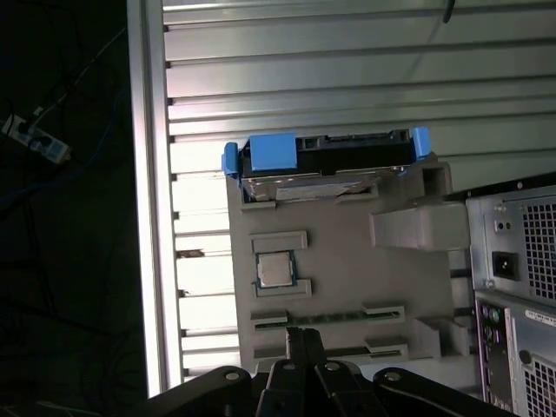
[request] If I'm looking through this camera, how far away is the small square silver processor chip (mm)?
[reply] 335 mm
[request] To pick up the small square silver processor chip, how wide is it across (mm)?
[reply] 34 mm
